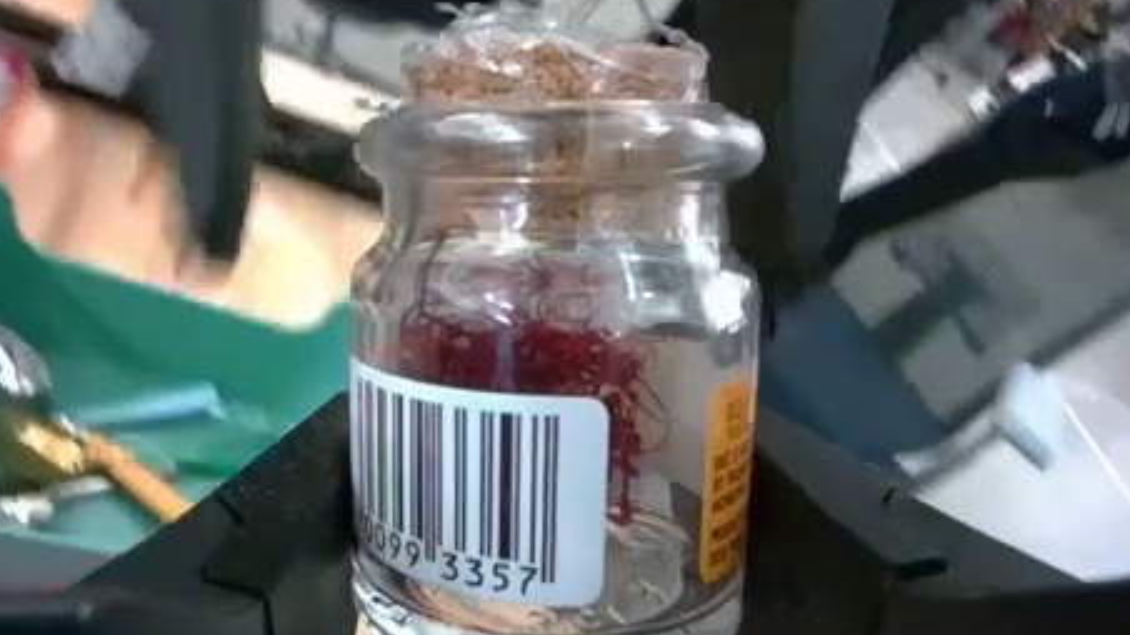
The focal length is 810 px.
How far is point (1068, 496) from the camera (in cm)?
278.9
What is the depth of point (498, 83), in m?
0.069
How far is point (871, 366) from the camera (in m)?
1.738
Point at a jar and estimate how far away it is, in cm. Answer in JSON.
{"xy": [553, 288], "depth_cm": 6.7}
